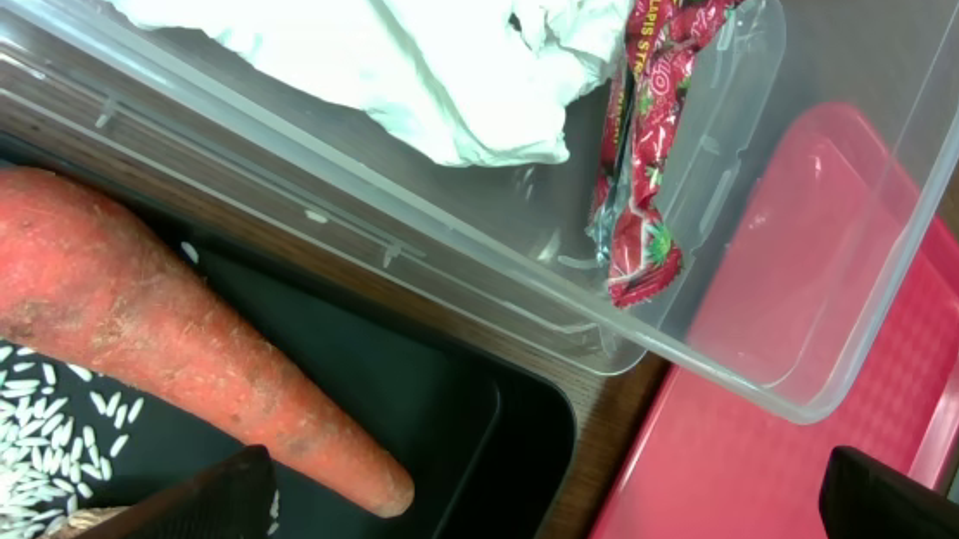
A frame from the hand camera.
[request] To aim at the red tray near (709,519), where should the TCP go, across and up or down?
[reply] Before approaching the red tray, the arm must first move 0.084 meters to the right and 0.177 meters down.
[request] To aim at the carrot, where should the TCP go, across and up or down?
[reply] Before approaching the carrot, the arm must first move 0.099 meters to the left and 0.011 meters up.
[request] How far forward along the gripper's pointing direction does the carrot sit relative to the gripper's fingertips?
[reply] Projected onto the approach axis, the distance from the fingertips to the carrot comes to 0.038 meters.
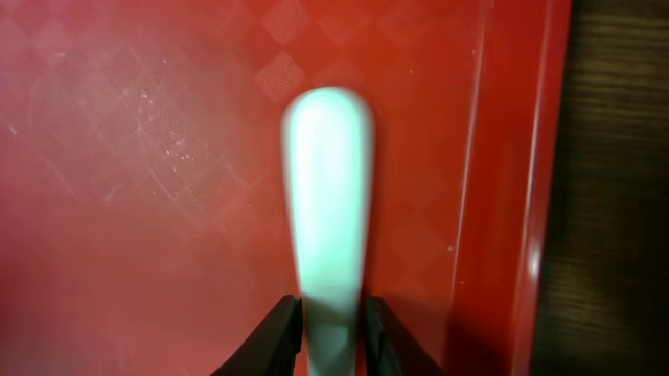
[request] To aim at the white spoon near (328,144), where should the TCP go, across and up or down?
[reply] Before approaching the white spoon, the arm must first move 0.001 meters to the left and 0.042 meters up.
[request] To aim at the red tray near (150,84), where should the TCP go, across and up or down?
[reply] Before approaching the red tray, the arm must first move 0.058 meters to the left and 0.056 meters up.
[request] How far forward along the gripper's pointing direction does the white spoon sit relative to the gripper's fingertips?
[reply] Projected onto the approach axis, the distance from the fingertips to the white spoon comes to 0.020 meters.
